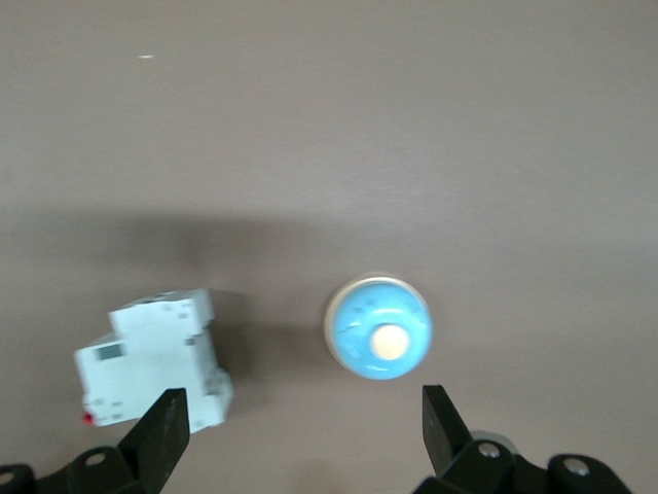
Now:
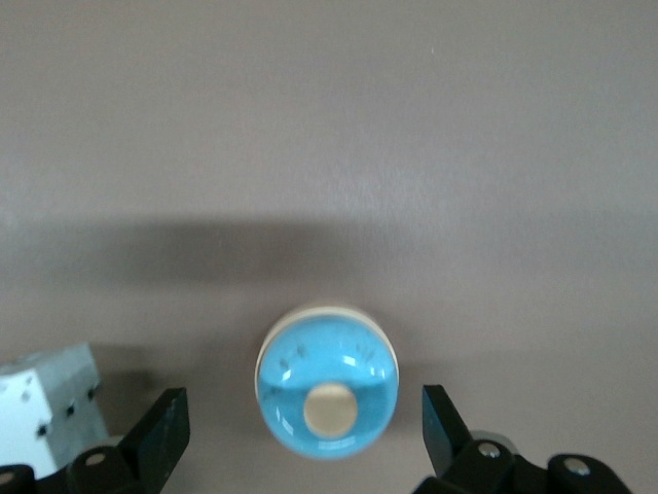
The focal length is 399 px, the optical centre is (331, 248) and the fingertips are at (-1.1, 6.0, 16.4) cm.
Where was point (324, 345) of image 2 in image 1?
[385, 300]
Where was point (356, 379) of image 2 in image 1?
[407, 324]
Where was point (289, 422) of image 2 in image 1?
[357, 349]
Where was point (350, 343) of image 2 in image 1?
[402, 301]
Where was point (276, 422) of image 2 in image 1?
[346, 349]
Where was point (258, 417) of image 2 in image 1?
[323, 351]
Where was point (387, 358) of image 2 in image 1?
[426, 314]
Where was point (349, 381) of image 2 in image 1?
[402, 324]
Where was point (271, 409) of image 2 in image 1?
[344, 340]
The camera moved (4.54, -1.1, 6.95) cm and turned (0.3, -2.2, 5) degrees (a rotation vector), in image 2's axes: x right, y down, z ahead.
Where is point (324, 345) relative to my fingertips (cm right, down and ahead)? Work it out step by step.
Same point in image 1: (385, 300)
Lens distortion: small
Without the rotation = (385, 300) rotated by (-0.3, 2.2, -5) degrees = (405, 297)
Parallax in x = 405 - 324 = 81 px
Pixels from centre = 405 - 331 = 74 px
Depth = (focal length × move right - pixels from centre × move ahead) / parallax = (399 × 4.54 - 74 × 6.95) / 81 = (1811.46 - 514.3) / 81 = 1297.16 / 81 = 16.0 cm
Right of the camera = (x - centre x) × depth / focal length = (324 - 331) × 16.0 / 399 = -0.3 cm
Down from the camera = (y - centre y) × depth / focal length = (345 - 248) × 16.0 / 399 = 3.9 cm
Offset = (right, down, depth) - fingertips = (-0.3, 3.9, 16.0) - (-1.1, 6.0, 16.4) = (0.8, -2.1, -0.4) cm
Between the fingers? no
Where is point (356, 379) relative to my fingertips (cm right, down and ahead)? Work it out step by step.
Same point in image 1: (407, 324)
Lens distortion: small
Without the rotation = (407, 324) rotated by (-0.3, 2.2, -5) degrees = (430, 319)
Parallax in x = 430 - 356 = 74 px
Pixels from centre = 430 - 331 = 99 px
Depth = (focal length × move right - pixels from centre × move ahead) / parallax = (399 × 4.54 - 99 × 6.95) / 74 = (1811.46 - 688.05) / 74 = 1123.41 / 74 = 15.2 cm
Right of the camera = (x - centre x) × depth / focal length = (356 - 331) × 15.2 / 399 = 1.0 cm
Down from the camera = (y - centre y) × depth / focal length = (379 - 248) × 15.2 / 399 = 5.0 cm
Offset = (right, down, depth) - fingertips = (1.0, 5.0, 15.2) - (-1.1, 6.0, 16.4) = (2.1, -1.0, -1.2) cm
Between the fingers? maybe
